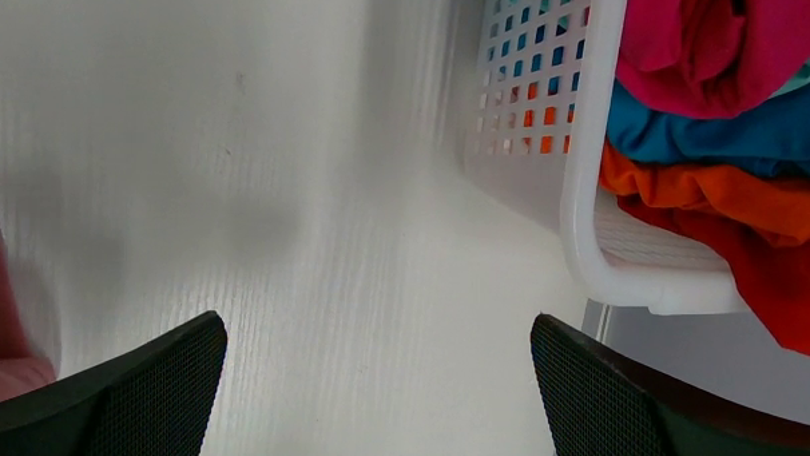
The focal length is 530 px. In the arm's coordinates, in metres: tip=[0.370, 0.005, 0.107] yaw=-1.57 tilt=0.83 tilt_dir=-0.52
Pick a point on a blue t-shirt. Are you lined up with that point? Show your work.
Blue t-shirt: at (763, 141)
Where the gripper would land if it went straight down: (277, 268)
Gap right in the picture ≈ 0.186 m
Gap up in the picture ≈ 0.057 m
Picture right, in the arm's axes = (cos(yaw), sin(yaw)) = (cos(-1.57), sin(-1.57)) = (0.001, -1.000)
Picture up, in the arm's axes = (-sin(yaw), cos(yaw)) = (1.000, 0.001)
Move = gap right × picture right + gap up × picture up = 0.186 × (0.001, -1.000) + 0.057 × (1.000, 0.001) = (0.057, -0.186) m
Goal = tip + move = (0.370, 0.005) + (0.057, -0.186) = (0.427, -0.181) m
Distance to move = √(0.057² + (-0.186)²) = 0.195 m
Lined up (within 0.02 m)? 0.195 ≥ 0.02, so no
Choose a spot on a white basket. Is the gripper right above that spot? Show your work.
White basket: at (556, 0)
Where the gripper would land if it went straight down: (277, 268)
Gap right in the picture ≈ 0.080 m
Gap up in the picture ≈ 0.102 m
Picture right, in the arm's axes = (cos(yaw), sin(yaw)) = (cos(-1.57), sin(-1.57)) = (0.001, -1.000)
Picture up, in the arm's axes = (-sin(yaw), cos(yaw)) = (1.000, 0.001)
Move = gap right × picture right + gap up × picture up = 0.080 × (0.001, -1.000) + 0.102 × (1.000, 0.001) = (0.102, -0.080) m
Goal = tip + move = (0.370, 0.005) + (0.102, -0.080) = (0.472, -0.075) m
Distance to move = √(0.102² + (-0.080)²) = 0.130 m
Lined up (within 0.02 m)? 0.130 ≥ 0.02, so no
